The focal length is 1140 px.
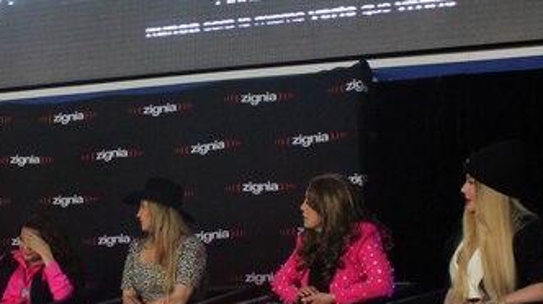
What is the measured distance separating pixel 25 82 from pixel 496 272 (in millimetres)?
2984

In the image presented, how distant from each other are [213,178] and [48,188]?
37.5 inches

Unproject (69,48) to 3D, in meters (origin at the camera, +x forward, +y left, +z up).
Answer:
(5.90, 1.05, 0.54)

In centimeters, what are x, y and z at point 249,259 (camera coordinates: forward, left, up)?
(535, 10, -50)

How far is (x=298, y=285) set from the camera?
4683 mm

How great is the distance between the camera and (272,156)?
5375 millimetres

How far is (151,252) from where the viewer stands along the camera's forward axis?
4.95 m

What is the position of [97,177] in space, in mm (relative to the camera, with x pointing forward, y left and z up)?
(5728, 880, -127)

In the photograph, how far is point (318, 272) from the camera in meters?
4.61

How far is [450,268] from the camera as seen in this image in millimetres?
4129

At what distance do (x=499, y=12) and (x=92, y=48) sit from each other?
202 cm

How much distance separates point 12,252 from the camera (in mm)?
5272

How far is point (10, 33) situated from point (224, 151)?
144 cm

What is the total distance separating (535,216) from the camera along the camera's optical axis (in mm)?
4045

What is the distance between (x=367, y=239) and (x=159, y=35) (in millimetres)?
1765

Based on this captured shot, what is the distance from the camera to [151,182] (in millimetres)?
4883

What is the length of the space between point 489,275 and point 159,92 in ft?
7.31

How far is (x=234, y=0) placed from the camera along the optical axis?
557 centimetres
